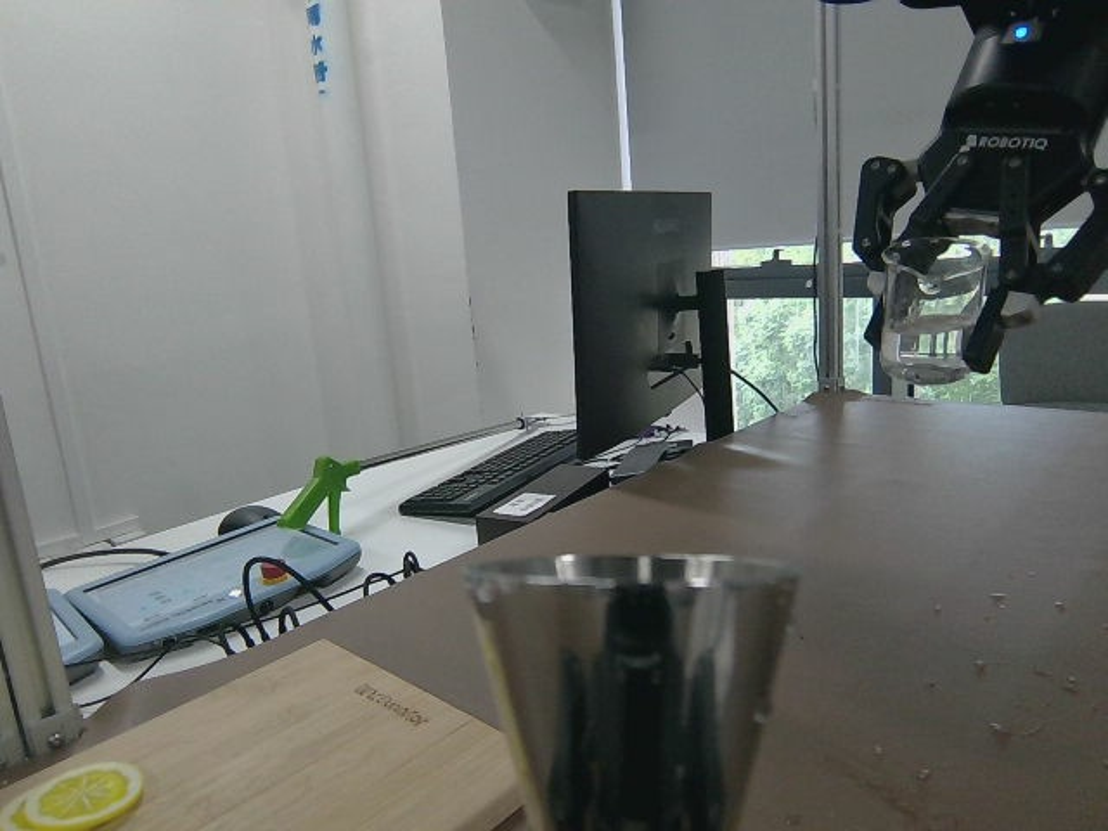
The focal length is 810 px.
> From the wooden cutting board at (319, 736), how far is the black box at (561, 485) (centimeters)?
roughly 63.9cm
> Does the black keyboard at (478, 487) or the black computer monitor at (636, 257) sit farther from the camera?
the black keyboard
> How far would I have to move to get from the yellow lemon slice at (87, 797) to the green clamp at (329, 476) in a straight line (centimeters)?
roughly 71.7cm
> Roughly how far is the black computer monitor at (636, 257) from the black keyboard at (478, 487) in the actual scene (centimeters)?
roughly 44.0cm
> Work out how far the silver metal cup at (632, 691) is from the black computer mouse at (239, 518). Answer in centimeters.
roughly 115.0cm
